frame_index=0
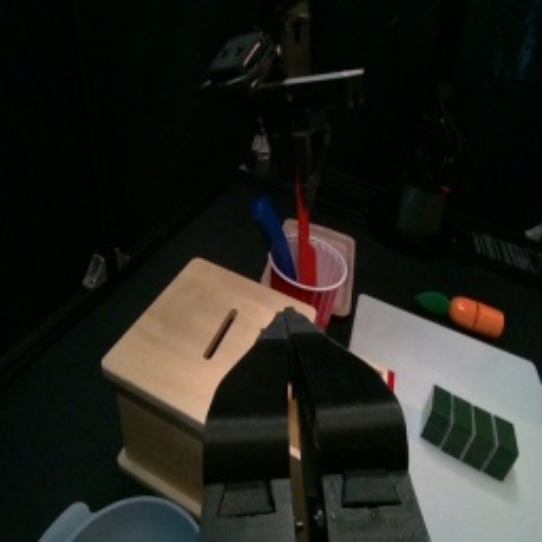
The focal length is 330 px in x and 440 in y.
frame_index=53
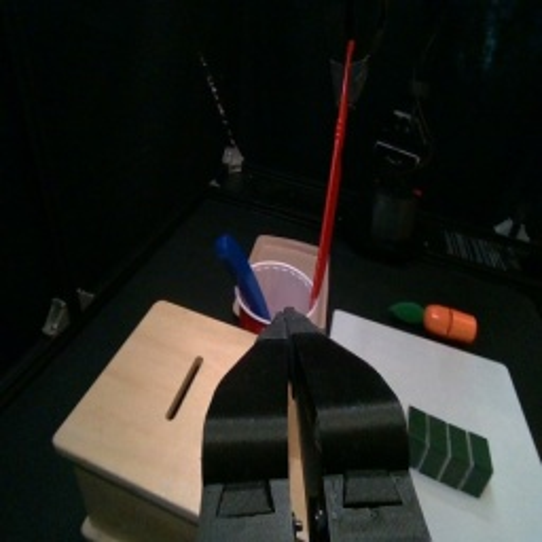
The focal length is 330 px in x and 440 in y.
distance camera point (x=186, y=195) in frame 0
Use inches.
28.2 inches.
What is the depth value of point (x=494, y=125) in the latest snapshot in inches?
31.5 inches.
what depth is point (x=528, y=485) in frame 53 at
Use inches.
15.8 inches.
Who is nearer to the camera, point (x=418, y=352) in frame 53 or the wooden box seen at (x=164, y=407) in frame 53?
The wooden box seen at (x=164, y=407) in frame 53.
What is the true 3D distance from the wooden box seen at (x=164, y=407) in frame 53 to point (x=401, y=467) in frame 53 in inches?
10.6 inches.
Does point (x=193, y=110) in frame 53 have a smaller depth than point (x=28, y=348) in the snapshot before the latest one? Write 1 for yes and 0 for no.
0
